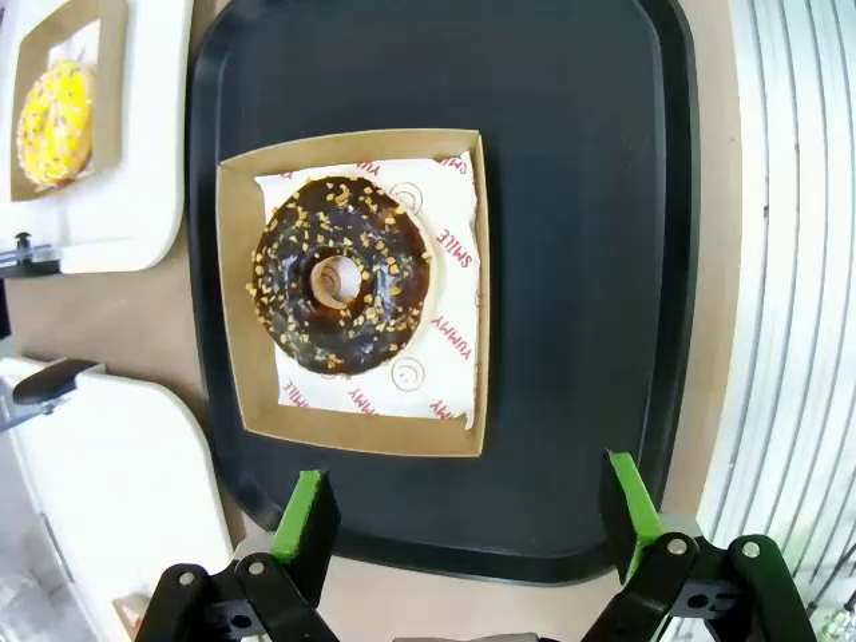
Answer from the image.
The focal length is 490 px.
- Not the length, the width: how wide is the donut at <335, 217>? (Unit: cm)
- Close to 9.2 centimetres.
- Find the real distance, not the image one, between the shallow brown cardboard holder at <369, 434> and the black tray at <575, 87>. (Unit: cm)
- They're about 20.6 centimetres apart.
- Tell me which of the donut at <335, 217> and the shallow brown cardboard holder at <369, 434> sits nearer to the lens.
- It looks like the donut is nearer.
